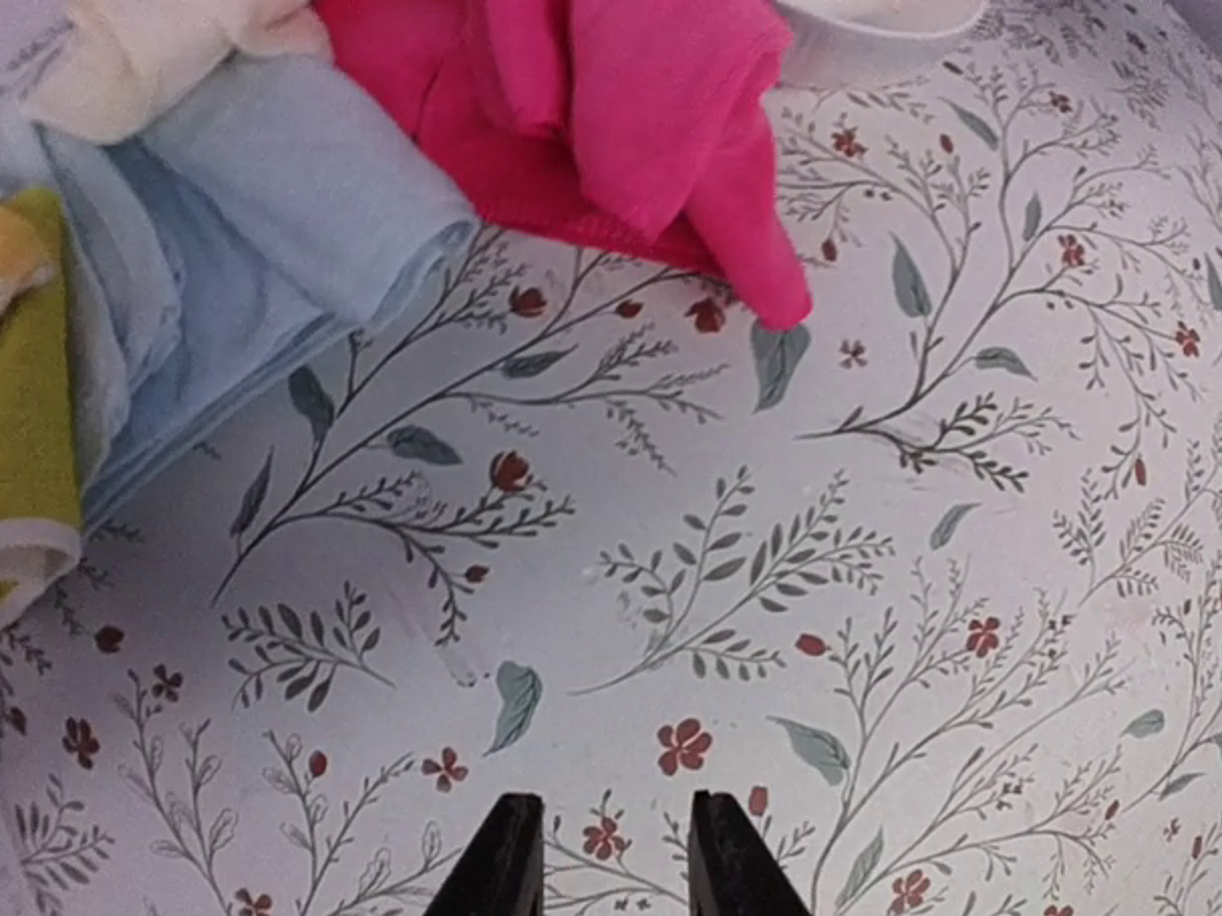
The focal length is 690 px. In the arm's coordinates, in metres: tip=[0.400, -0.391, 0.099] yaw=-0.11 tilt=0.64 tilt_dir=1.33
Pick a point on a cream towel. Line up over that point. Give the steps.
Cream towel: at (133, 55)
Spot straight below the gripper: (586, 720)
Error right in the image ≈ -0.137 m
Error up in the image ≈ 0.179 m
Image right, in the arm's axes = (cos(yaw), sin(yaw)) = (cos(-0.11), sin(-0.11)) = (0.994, -0.110)
Image up, in the arm's axes = (-sin(yaw), cos(yaw)) = (0.110, 0.994)
Move = error right * image right + error up * image up = -0.137 * (0.994, -0.110) + 0.179 * (0.110, 0.994) = (-0.116, 0.193) m
Target = tip + move = (0.400, -0.391) + (-0.116, 0.193) = (0.284, -0.198) m
Length of the move = sqrt((-0.116)^2 + 0.193^2) = 0.225 m
Lined up before moving (within 0.02 m)? 0.225 >= 0.02, so no
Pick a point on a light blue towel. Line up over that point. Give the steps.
Light blue towel: at (304, 216)
Spot straight below the gripper: (586, 720)
Error right in the image ≈ -0.079 m
Error up in the image ≈ 0.133 m
Image right, in the arm's axes = (cos(yaw), sin(yaw)) = (cos(-0.11), sin(-0.11)) = (0.994, -0.110)
Image up, in the arm's axes = (-sin(yaw), cos(yaw)) = (0.110, 0.994)
Move = error right * image right + error up * image up = -0.079 * (0.994, -0.110) + 0.133 * (0.110, 0.994) = (-0.064, 0.141) m
Target = tip + move = (0.400, -0.391) + (-0.064, 0.141) = (0.336, -0.250) m
Length of the move = sqrt((-0.064)^2 + 0.141^2) = 0.155 m
Lined up before moving (within 0.02 m)? 0.155 >= 0.02, so no
